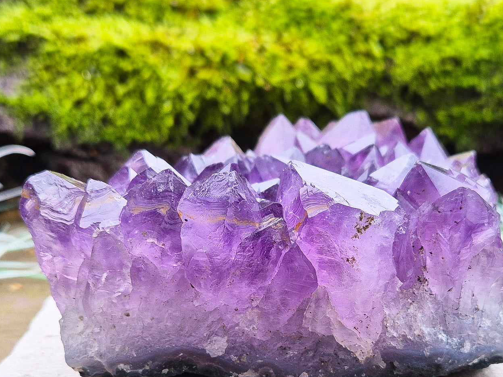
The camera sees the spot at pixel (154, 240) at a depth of 7 inches.
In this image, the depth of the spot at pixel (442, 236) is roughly 7 inches.
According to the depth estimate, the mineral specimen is 7 inches from the camera.
